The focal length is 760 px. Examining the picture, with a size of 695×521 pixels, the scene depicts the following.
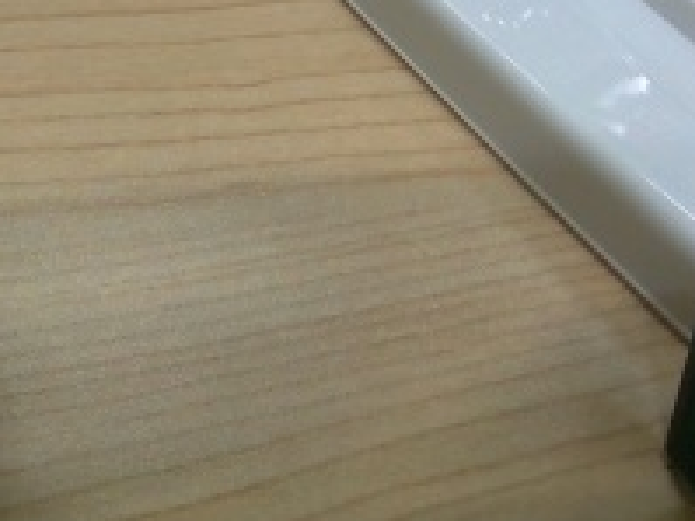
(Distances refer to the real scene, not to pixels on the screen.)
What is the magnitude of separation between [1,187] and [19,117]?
0.042 feet

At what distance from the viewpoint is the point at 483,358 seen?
108 mm

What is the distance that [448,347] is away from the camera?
0.11m

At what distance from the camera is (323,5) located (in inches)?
5.20

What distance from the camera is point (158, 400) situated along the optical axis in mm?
98

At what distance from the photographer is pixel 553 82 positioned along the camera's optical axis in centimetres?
11.7

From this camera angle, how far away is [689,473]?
0.10 meters

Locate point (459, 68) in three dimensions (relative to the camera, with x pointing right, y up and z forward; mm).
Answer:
(17, 30, 121)

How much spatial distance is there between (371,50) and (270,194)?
0.03 meters

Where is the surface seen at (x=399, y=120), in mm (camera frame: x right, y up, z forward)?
(8, 22, 124)

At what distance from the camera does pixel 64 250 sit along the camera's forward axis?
10.6 cm

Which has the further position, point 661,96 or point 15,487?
point 661,96

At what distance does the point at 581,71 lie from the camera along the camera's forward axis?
11.8 centimetres

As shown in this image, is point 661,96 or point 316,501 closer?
point 316,501

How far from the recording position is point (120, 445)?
95 millimetres

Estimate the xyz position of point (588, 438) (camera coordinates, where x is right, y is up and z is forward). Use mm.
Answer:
(31, -24, 105)

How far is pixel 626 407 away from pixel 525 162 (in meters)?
0.04

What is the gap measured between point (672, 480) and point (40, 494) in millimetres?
81

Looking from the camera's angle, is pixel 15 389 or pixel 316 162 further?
pixel 316 162

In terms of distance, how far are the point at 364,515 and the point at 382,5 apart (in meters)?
0.08

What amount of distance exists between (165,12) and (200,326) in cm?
5.8
